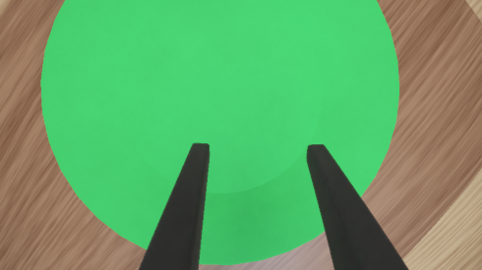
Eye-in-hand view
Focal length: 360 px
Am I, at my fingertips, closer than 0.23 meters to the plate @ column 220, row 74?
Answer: yes
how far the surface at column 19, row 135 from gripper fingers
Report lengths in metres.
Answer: 0.195 meters, roughly.
